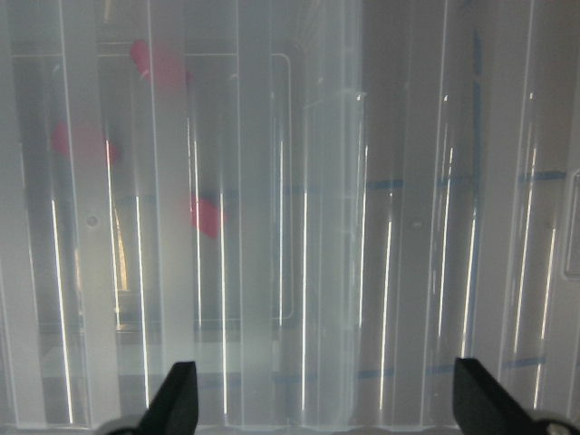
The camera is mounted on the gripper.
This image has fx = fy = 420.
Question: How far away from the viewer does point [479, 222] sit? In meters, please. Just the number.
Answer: 0.320

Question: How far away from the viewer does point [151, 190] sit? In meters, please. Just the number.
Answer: 0.304

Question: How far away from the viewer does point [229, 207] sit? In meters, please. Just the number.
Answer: 0.308

